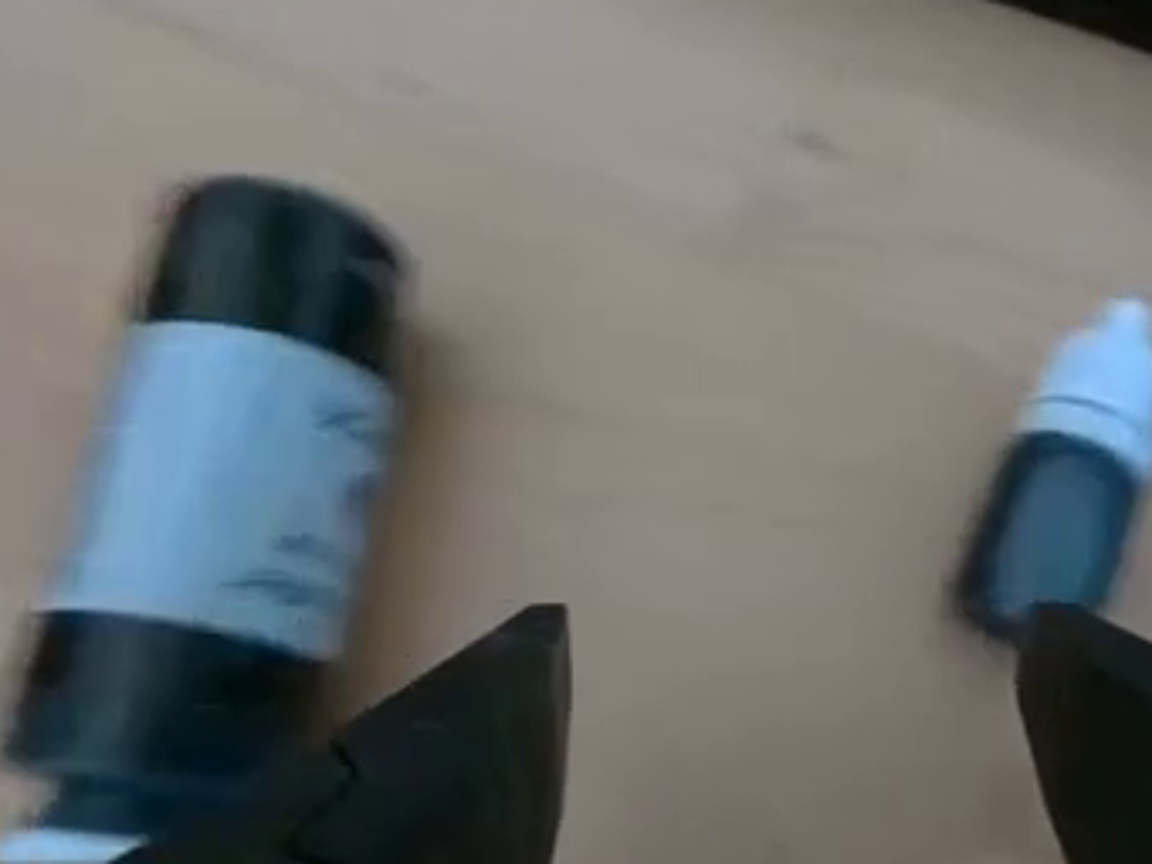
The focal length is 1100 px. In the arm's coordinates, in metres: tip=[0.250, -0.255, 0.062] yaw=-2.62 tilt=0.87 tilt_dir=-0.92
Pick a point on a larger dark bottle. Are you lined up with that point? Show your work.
Larger dark bottle: at (232, 496)
Where the gripper would land, going straight down: (811, 744)
Gap right in the picture ≈ -0.067 m
Gap up in the picture ≈ 0.022 m
Picture right, in the arm's axes = (cos(yaw), sin(yaw)) = (cos(-2.62), sin(-2.62)) = (-0.867, -0.498)
Picture up, in the arm's axes = (-sin(yaw), cos(yaw)) = (0.498, -0.867)
Move = gap right * picture right + gap up * picture up = -0.067 * (-0.867, -0.498) + 0.022 * (0.498, -0.867) = (0.069, 0.014) m
New position = tip + move = (0.250, -0.255) + (0.069, 0.014) = (0.319, -0.241) m
Distance to move = sqrt(0.069^2 + 0.014^2) = 0.070 m
Lined up (within 0.02 m)? 0.070 >= 0.02, so no
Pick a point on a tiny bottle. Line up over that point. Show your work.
Tiny bottle: at (1072, 509)
Where the gripper would land, going straight down: (811, 744)
Gap right in the picture ≈ 0.034 m
Gap up in the picture ≈ 0.023 m
Picture right, in the arm's axes = (cos(yaw), sin(yaw)) = (cos(-2.62), sin(-2.62)) = (-0.867, -0.498)
Picture up, in the arm's axes = (-sin(yaw), cos(yaw)) = (0.498, -0.867)
Move = gap right * picture right + gap up * picture up = 0.034 * (-0.867, -0.498) + 0.023 * (0.498, -0.867) = (-0.018, -0.037) m
New position = tip + move = (0.250, -0.255) + (-0.018, -0.037) = (0.232, -0.292) m
Distance to move = sqrt((-0.018)^2 + (-0.037)^2) = 0.041 m
Lined up to begin with (within 0.02 m)? 0.041 >= 0.02, so no
